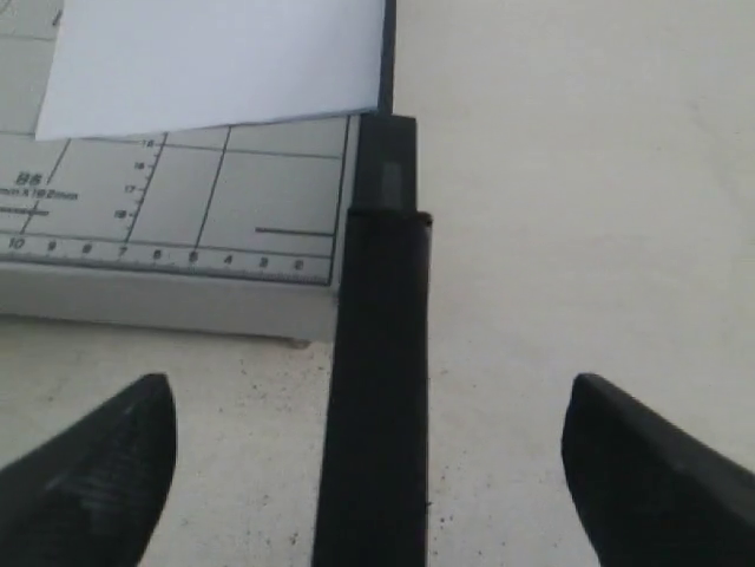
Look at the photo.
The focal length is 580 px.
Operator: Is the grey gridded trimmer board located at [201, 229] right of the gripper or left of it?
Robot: left
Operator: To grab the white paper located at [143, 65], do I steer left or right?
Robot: left
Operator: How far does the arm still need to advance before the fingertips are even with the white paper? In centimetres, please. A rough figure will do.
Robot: about 13cm
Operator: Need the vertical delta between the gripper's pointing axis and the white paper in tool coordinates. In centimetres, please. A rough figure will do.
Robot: up 6cm
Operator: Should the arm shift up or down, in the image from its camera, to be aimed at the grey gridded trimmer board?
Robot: up
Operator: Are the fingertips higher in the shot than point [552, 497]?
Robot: yes
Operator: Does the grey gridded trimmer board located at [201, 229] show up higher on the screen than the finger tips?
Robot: yes
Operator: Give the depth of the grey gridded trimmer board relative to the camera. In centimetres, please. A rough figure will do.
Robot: about 17cm
